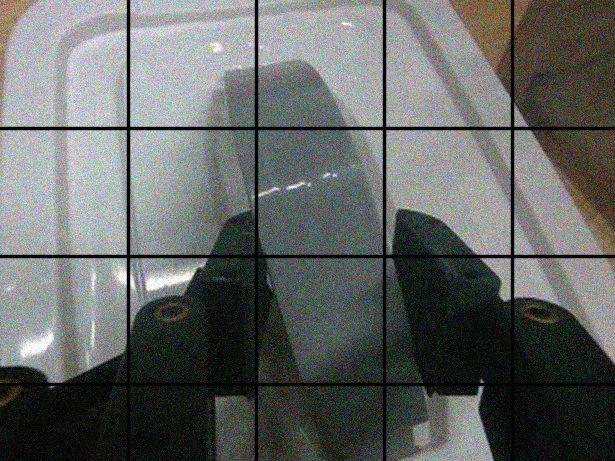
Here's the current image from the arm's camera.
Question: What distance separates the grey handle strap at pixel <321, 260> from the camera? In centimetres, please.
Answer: 8.8

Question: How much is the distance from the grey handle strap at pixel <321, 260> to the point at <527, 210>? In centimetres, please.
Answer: 9.7

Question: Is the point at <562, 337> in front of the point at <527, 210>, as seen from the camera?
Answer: Yes

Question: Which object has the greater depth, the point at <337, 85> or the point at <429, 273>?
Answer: point at <337, 85>

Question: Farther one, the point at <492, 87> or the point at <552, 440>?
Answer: point at <492, 87>

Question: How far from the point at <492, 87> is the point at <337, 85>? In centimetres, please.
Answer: 6.4

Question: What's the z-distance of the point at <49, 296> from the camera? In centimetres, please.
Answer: 11.6

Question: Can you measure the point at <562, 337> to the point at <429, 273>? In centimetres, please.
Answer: 2.4

